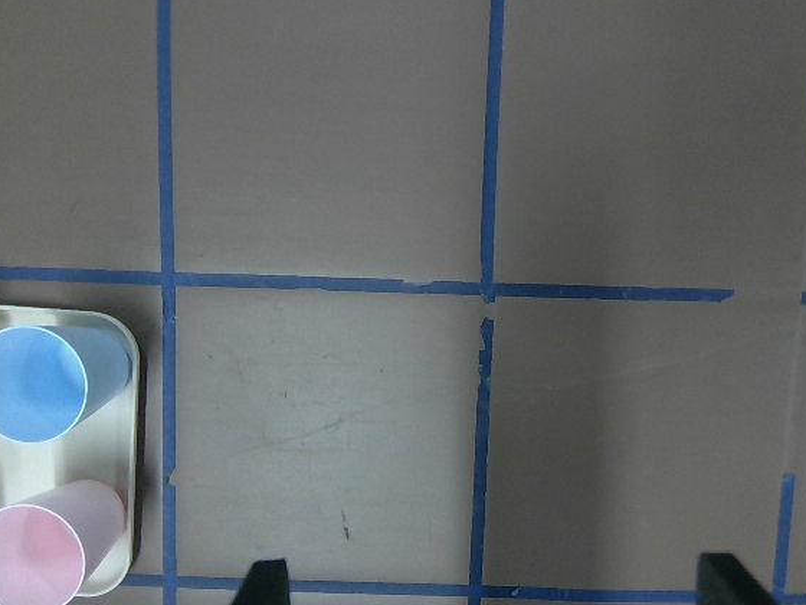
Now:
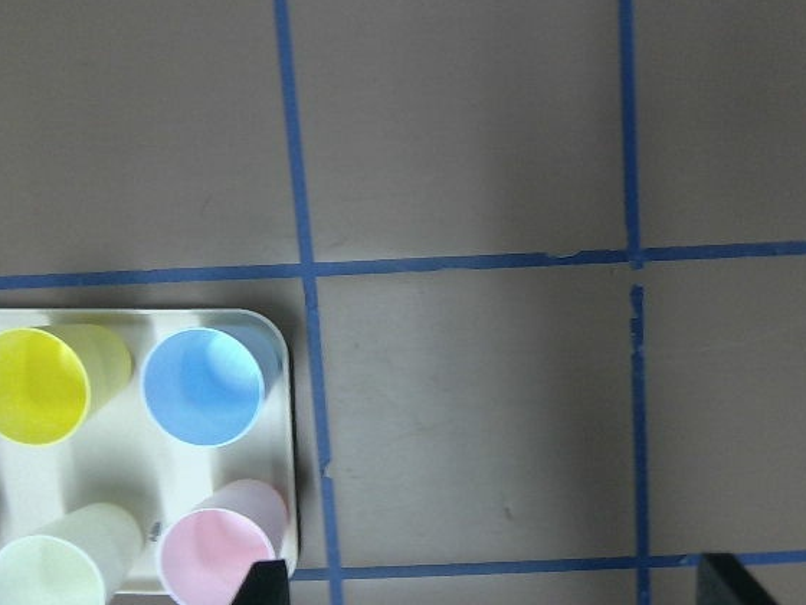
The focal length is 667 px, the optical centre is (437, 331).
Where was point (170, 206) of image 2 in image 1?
[36, 204]
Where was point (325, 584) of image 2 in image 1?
[160, 591]
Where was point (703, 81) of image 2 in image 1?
[558, 131]
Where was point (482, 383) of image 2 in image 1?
[331, 403]
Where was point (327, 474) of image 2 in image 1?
[171, 481]
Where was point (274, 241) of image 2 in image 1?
[137, 248]
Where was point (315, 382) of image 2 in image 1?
[166, 388]
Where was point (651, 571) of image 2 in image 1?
[483, 601]
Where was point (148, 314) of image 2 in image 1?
[5, 308]
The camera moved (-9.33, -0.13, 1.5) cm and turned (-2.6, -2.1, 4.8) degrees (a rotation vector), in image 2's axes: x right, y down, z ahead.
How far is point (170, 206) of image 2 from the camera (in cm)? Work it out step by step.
Match in image 1: (36, 204)
Lens distortion: small
Corrected for the turn = (36, 204) rotated by (2.6, 2.1, -4.8) degrees = (55, 208)
Shift in x = 55 - 170 = -115 px
Pixels from centre = 55 - 437 = -382 px
Depth = (focal length · move right - pixels from centre · move ahead) / shift = (667 · (-9.33) - (-382) · 1.5) / (-115) = (-6223.11 - (-573)) / (-115) = -5650.11 / (-115) = 49.1 cm
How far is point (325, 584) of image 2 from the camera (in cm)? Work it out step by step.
Match in image 1: (160, 591)
Lens distortion: small
Corrected for the turn = (160, 591) rotated by (2.6, 2.1, -4.8) degrees = (213, 574)
Shift in x = 213 - 325 = -112 px
Pixels from centre = 213 - 437 = -224 px
Depth = (focal length · move right - pixels from centre · move ahead) / shift = (667 · (-9.33) - (-224) · 1.5) / (-112) = (-6223.11 - (-336)) / (-112) = -5887.11 / (-112) = 52.6 cm
